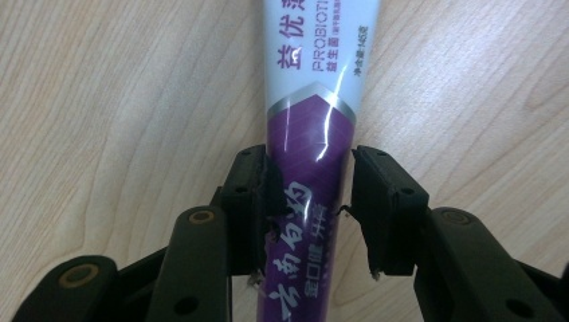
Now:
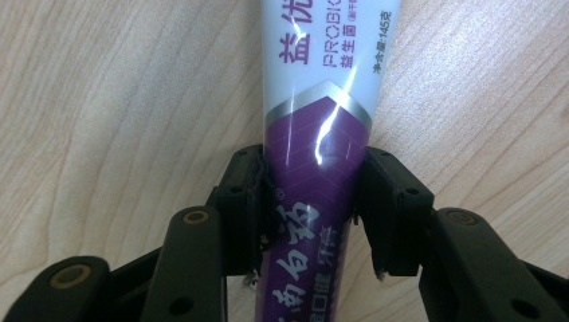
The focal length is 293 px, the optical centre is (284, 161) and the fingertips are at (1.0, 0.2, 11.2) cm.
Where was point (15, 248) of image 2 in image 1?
[57, 234]
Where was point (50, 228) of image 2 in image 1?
[86, 216]
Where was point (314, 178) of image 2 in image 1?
[307, 161]
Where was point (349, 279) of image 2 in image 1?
[344, 260]
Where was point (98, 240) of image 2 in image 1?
[127, 226]
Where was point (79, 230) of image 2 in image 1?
[111, 217]
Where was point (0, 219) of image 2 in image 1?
[47, 208]
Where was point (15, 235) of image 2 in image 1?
[58, 222]
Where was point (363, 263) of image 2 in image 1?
[355, 245]
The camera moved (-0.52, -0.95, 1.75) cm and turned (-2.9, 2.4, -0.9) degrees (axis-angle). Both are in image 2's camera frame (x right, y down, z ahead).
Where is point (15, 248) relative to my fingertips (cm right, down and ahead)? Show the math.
Same point in image 1: (57, 234)
Lens distortion: small
With the camera's turn undone = (57, 234) rotated by (2.9, -2.4, 0.9) degrees = (38, 217)
Parallax in y = 217 - 248 = -31 px
Pixels from centre = 217 - 161 = 56 px
Depth = (focal length · move down - pixels from centre · move ahead) / parallax = (293 · (-0.95) - 56 · 1.75) / (-31) = (-278.35 - 98) / (-31) = -376.35 / (-31) = 12.1 cm
Right of the camera = (x - centre x) · depth / focal length = (15 - 284) · 12.1 / 293 = -11.1 cm
Down from the camera = (y - centre y) · depth / focal length = (248 - 161) · 12.1 / 293 = 3.6 cm
From the fingertips = (right, down, depth) - fingertips = (-11.1, 3.6, 12.1) - (1.0, 0.2, 11.2) = (-12.1, 3.4, 0.9) cm
If I closed now, would that point be between the fingertips? no
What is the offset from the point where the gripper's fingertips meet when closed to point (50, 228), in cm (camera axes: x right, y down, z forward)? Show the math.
Same point in image 1: (86, 216)
Lens distortion: small
With the camera's turn undone = (86, 216) rotated by (2.9, -2.4, 0.9) degrees = (69, 199)
Parallax in y = 199 - 228 = -29 px
Pixels from centre = 199 - 161 = 38 px
Depth = (focal length · move down - pixels from centre · move ahead) / parallax = (293 · (-0.95) - 38 · 1.75) / (-29) = (-278.35 - 66.5) / (-29) = -344.85 / (-29) = 11.9 cm
Right of the camera ≈ -9.7 cm
Down from the camera ≈ 2.8 cm
From the fingertips = (right, down, depth) - fingertips = (-9.7, 2.8, 11.9) - (1.0, 0.2, 11.2) = (-10.7, 2.6, 0.7) cm
If I closed now, would that point be between the fingertips? no
